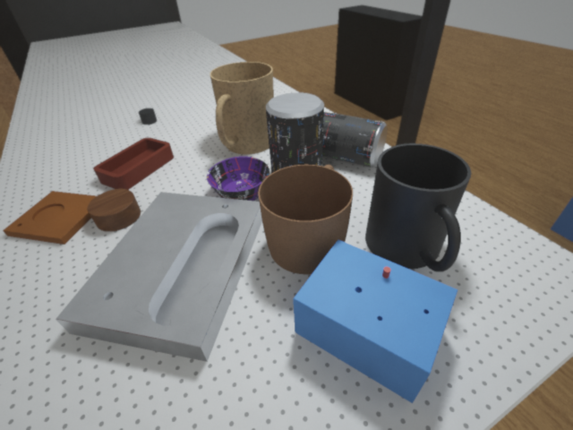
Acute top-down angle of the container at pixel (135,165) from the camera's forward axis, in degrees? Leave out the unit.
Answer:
30
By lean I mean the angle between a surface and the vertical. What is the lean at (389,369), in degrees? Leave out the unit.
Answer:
0
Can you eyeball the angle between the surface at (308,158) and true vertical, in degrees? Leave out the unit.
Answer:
0
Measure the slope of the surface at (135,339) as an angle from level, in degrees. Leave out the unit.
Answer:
90
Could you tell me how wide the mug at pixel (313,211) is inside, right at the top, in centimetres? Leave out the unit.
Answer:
9
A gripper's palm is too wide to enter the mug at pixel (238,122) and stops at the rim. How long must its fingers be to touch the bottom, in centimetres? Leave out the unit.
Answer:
11
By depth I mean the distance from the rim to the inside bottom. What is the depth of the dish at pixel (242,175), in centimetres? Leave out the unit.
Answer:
3
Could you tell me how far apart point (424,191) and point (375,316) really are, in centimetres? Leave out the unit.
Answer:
11
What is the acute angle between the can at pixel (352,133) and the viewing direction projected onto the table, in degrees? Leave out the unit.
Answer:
59
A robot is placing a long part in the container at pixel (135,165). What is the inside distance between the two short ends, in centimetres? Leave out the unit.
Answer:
9
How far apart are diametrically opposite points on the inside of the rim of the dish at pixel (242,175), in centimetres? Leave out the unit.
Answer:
8
